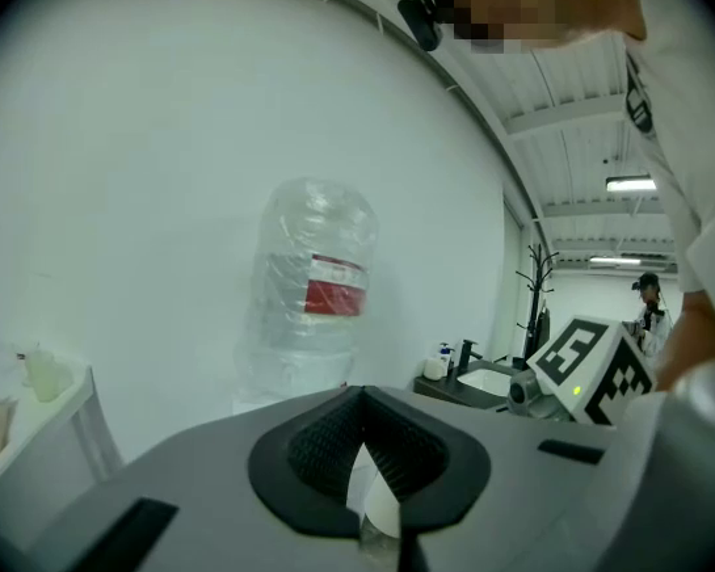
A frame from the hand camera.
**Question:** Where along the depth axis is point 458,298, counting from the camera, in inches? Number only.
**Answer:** 40.5

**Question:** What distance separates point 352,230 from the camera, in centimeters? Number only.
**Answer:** 36.0

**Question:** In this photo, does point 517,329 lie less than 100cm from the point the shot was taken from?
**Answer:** No

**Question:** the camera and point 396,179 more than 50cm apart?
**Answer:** Yes

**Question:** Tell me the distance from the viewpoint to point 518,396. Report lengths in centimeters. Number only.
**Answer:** 12.3

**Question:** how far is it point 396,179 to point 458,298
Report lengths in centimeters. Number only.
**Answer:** 70.5

